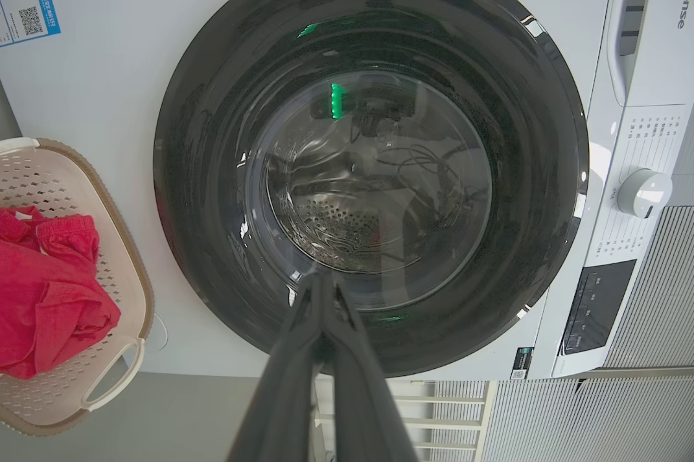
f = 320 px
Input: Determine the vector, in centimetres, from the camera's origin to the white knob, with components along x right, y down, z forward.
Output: (32.8, -3.3, 31.8)
